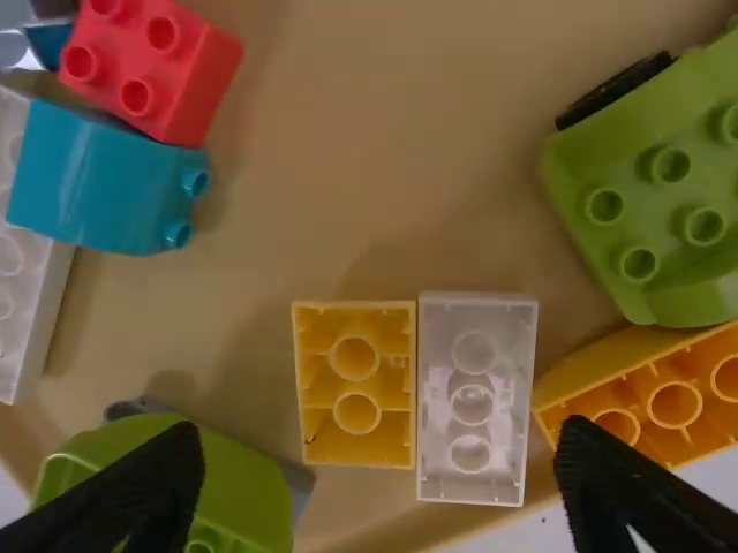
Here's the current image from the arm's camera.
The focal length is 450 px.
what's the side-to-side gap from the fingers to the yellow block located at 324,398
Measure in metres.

0.016 metres to the left

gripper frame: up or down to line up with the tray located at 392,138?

up

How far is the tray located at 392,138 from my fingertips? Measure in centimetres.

8.2 centimetres

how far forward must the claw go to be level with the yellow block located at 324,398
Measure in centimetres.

3.0 centimetres

